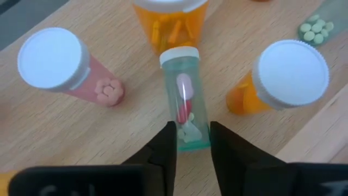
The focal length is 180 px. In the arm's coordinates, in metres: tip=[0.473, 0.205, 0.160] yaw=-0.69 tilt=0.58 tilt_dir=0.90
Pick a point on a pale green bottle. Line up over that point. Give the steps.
Pale green bottle: at (184, 103)
Spot straight below the gripper: (192, 130)
Offset right in the picture ≈ -0.004 m
Offset up in the picture ≈ 0.015 m
Picture right, in the arm's axes = (cos(yaw), sin(yaw)) = (cos(-0.69), sin(-0.69)) = (0.771, -0.637)
Picture up, in the arm's axes = (-sin(yaw), cos(yaw)) = (0.637, 0.771)
Move = offset right × picture right + offset up × picture up = -0.004 × (0.771, -0.637) + 0.015 × (0.637, 0.771) = (0.006, 0.014) m
Target = tip + move = (0.473, 0.205) + (0.006, 0.014) = (0.479, 0.219) m
Distance to move = √(0.006² + 0.014²) = 0.015 m
Lined up before the move (within 0.02 m)? 0.015 < 0.02, so yes
